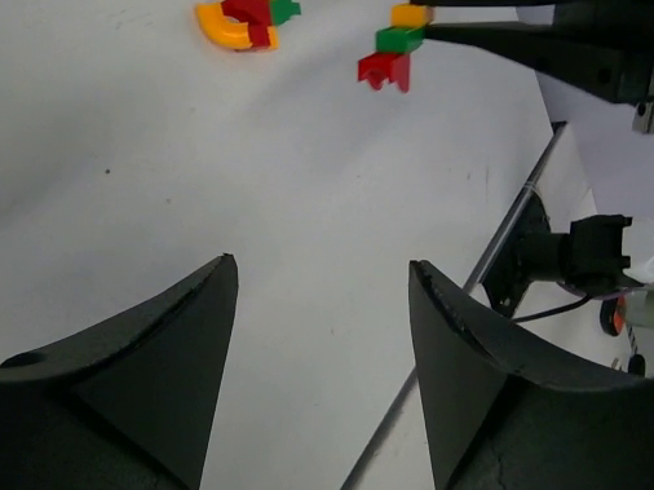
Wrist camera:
Input: Which side of the green brick located at <392, 39> is the green lego located at <283, 7> on in the image, left or right?
(A) left
(B) right
Output: (A)
Input: From where the camera sits, is the green lego located at <283, 7> farther or closer than the green brick located at <392, 39>?
(A) closer
(B) farther
Output: (B)
